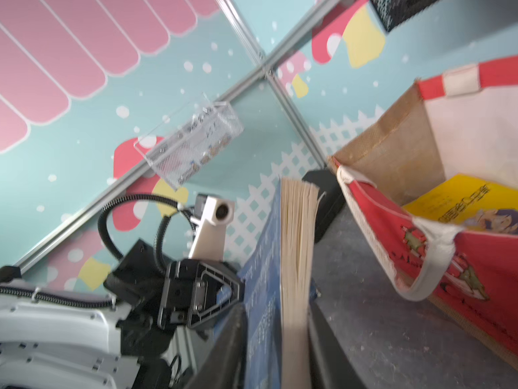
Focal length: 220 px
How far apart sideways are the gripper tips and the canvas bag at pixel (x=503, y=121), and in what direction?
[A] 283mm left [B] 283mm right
[B]

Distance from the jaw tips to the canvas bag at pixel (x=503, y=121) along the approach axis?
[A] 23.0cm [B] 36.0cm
[A]

